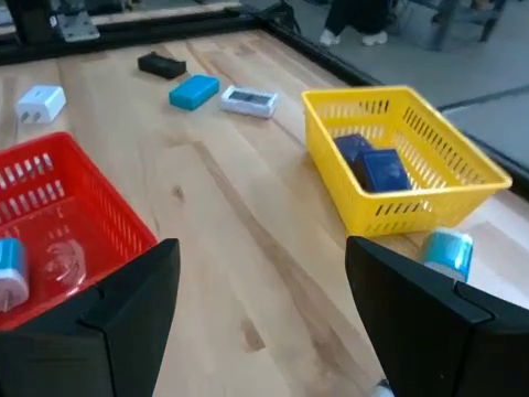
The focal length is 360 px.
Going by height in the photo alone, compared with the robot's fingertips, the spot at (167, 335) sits lower.
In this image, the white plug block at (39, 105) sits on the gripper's left.
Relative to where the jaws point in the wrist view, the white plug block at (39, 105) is 1 cm up.
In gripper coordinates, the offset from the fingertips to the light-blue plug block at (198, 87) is 6 cm to the left, 2 cm up and 36 cm forward.
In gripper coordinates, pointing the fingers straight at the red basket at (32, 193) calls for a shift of 17 cm to the left and 4 cm down.
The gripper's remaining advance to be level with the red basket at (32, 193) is 17 cm.
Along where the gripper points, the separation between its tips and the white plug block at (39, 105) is 30 cm.
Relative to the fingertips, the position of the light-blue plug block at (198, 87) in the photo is higher.
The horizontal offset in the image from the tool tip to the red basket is 17 cm to the left.
